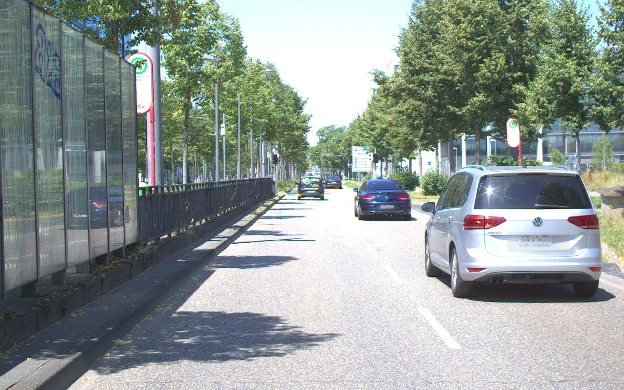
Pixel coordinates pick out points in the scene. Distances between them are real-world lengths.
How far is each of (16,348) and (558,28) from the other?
3159 centimetres

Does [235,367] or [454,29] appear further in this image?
[454,29]

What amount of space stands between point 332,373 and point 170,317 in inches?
151

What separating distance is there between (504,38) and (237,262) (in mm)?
29683

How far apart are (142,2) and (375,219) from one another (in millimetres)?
20986

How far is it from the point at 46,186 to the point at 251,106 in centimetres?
3634

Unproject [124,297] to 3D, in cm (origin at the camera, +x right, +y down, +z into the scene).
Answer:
(-215, 123, 1288)

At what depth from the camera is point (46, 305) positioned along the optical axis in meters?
10.1

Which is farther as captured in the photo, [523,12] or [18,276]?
[523,12]

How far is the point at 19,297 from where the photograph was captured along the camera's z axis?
934cm

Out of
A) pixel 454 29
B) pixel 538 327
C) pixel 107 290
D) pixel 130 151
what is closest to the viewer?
pixel 538 327

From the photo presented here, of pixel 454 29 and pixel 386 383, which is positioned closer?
pixel 386 383

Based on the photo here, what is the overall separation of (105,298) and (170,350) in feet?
8.62

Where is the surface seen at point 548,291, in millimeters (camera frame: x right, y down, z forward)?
(2734, 1143, 12767)

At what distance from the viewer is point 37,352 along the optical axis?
8856 mm

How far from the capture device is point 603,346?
10150 mm

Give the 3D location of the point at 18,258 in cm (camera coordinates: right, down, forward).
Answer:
(-245, 57, 936)

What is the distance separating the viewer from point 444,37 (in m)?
57.6

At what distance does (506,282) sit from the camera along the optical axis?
1251 centimetres

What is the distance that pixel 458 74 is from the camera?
4872 cm

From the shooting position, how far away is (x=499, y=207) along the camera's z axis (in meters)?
12.5

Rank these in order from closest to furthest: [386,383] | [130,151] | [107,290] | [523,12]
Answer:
[386,383], [107,290], [130,151], [523,12]

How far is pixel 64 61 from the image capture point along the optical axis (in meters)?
11.3
